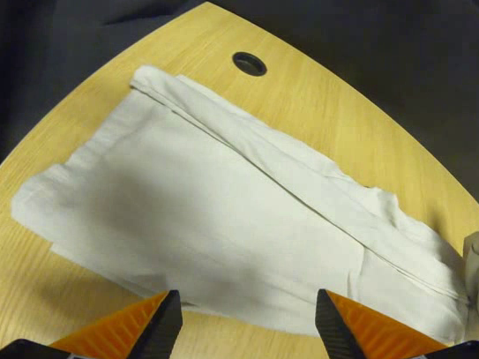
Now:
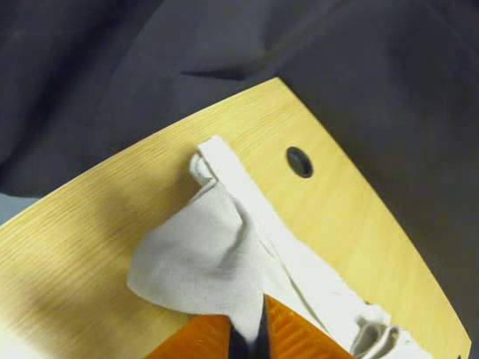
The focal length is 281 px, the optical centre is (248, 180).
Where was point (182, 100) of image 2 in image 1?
[112, 40]
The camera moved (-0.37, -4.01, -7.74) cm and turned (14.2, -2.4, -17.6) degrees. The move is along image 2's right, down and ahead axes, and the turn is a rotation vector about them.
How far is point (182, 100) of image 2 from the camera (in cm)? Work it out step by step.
Same point in image 1: (112, 40)
Lens distortion: too large to triangulate
Depth by eye ≈ 51.8 cm
